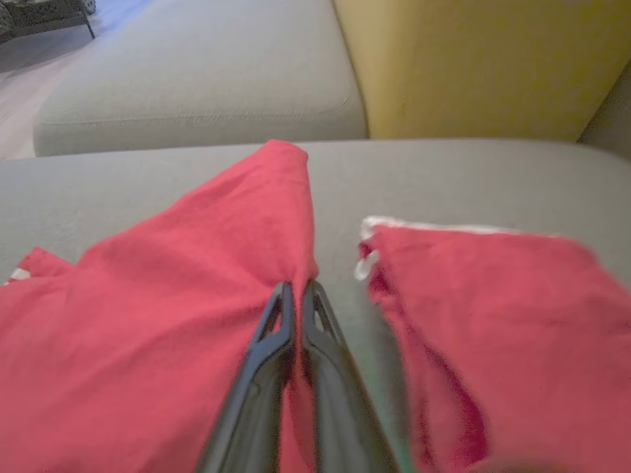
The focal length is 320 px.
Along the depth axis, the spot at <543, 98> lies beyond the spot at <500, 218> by 175 millimeters.
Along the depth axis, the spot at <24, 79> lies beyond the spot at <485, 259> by 1281 millimeters.
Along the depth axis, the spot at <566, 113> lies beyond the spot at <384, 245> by 294 millimeters.
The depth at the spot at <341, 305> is 210 millimeters.
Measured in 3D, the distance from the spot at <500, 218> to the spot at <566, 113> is 314 millimeters.
